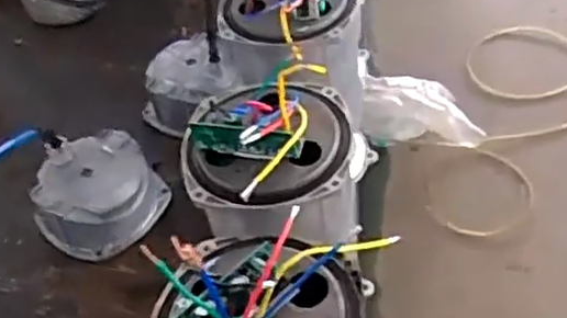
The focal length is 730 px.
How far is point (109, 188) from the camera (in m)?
0.77
